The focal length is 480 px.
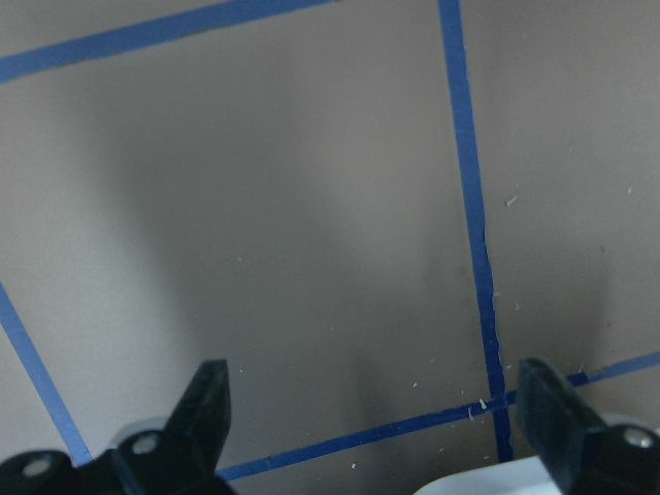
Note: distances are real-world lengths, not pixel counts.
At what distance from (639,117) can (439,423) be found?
0.20 meters

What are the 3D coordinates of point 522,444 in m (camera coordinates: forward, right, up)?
(0.302, 0.116, -0.125)

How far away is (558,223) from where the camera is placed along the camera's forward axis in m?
0.26

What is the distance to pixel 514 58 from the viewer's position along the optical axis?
0.23 meters

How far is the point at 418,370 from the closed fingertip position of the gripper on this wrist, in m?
0.13

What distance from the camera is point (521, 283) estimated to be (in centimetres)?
26.6

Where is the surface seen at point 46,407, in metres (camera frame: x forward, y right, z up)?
(0.260, -0.158, -0.087)

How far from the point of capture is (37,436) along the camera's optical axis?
0.869ft

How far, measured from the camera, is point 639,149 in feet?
0.81

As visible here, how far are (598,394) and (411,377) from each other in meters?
0.12

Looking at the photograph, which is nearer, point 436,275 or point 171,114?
point 171,114

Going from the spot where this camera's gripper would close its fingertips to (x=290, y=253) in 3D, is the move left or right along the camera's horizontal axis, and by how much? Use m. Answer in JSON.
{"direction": "left", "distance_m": 0.036}

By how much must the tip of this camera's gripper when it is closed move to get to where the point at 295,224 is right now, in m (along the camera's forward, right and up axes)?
(0.083, -0.033, 0.050)

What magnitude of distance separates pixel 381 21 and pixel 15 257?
20.7 centimetres

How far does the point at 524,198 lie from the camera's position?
9.86 inches

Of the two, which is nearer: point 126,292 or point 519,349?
point 126,292

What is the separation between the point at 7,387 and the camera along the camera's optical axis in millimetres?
254

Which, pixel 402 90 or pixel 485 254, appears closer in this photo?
pixel 402 90

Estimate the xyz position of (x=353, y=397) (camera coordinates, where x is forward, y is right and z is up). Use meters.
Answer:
(0.278, 0.009, -0.087)

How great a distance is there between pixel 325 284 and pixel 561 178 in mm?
134

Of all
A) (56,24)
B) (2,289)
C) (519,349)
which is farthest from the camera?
(519,349)

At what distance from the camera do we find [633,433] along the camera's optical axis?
9.7 centimetres

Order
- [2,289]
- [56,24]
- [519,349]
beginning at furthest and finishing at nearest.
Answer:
[519,349] > [2,289] > [56,24]

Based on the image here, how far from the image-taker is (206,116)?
0.22 metres

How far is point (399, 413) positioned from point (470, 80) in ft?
0.61

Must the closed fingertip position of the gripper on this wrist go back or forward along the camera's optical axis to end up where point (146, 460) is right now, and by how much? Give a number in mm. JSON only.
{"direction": "back", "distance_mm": 66}

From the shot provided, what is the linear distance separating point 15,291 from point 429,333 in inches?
8.47
